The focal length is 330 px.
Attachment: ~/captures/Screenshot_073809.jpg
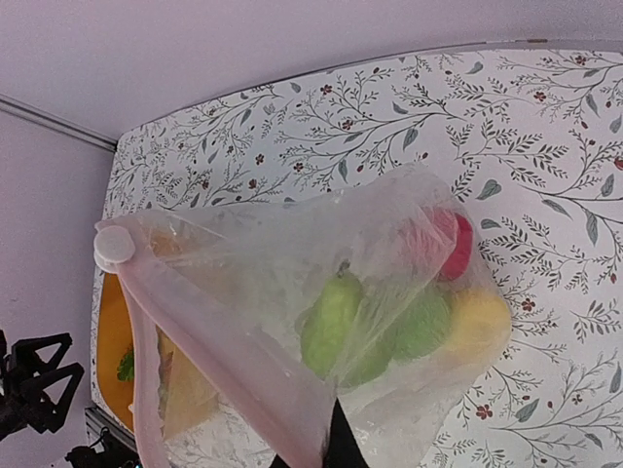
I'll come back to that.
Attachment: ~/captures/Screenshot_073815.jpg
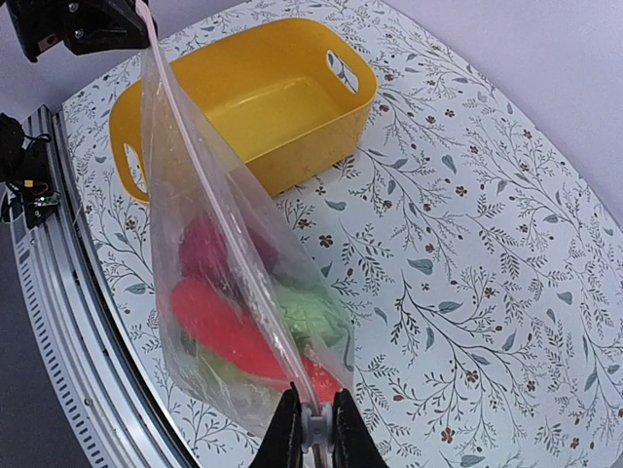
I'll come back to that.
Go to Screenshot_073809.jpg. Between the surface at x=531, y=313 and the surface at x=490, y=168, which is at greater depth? The surface at x=490, y=168, it's more distant.
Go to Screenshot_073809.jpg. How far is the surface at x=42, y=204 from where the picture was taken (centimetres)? I'd estimate 61.8 centimetres.
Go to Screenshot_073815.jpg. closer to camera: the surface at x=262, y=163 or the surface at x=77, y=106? That's the surface at x=262, y=163.
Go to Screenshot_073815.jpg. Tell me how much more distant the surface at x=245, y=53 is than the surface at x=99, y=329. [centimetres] 5.7 centimetres, approximately.
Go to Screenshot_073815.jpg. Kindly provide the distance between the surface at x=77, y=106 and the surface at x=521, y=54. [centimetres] Just about 82.6 centimetres.
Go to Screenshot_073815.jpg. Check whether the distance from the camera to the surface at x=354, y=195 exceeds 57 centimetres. Nope
